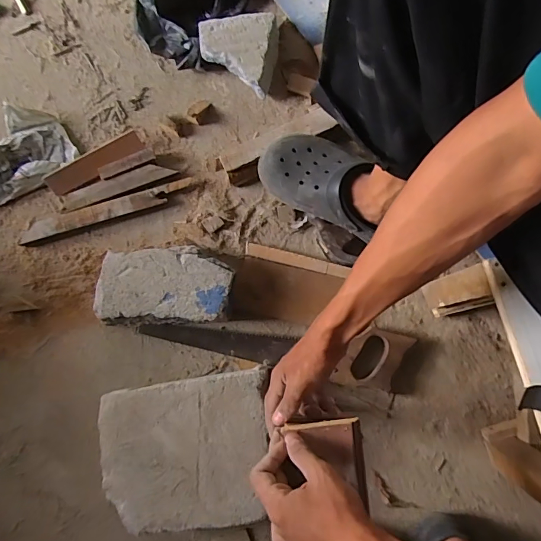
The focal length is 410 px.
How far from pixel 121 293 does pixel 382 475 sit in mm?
481

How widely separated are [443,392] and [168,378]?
0.44 meters

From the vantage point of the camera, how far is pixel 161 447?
581 mm

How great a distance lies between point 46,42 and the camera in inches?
29.80

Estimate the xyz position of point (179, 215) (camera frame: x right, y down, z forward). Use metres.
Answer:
(-0.158, -0.094, 0.700)

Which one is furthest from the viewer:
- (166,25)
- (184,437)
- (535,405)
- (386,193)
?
(166,25)

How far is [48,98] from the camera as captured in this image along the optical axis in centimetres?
74.5

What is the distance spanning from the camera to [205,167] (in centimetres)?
71.2

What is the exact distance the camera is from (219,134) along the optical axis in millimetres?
719

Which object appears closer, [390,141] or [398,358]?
[390,141]

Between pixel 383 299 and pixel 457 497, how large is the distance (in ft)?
1.35

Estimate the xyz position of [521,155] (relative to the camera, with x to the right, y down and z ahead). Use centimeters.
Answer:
(16.6, -7.6, 27.0)

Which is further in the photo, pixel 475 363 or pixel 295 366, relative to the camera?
pixel 475 363

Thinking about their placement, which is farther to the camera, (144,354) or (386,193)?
(144,354)

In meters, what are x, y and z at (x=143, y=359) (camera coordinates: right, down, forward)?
(-0.208, 0.146, 0.664)

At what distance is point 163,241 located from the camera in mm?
696

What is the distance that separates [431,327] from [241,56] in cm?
53.4

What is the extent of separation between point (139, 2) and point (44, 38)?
0.21 meters

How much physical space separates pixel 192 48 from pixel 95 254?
0.39 meters

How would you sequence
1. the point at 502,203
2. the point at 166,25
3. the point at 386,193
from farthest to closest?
the point at 166,25 → the point at 386,193 → the point at 502,203

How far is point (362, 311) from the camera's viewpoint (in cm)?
40.5

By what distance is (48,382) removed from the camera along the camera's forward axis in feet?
2.22

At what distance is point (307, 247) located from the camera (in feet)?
2.23
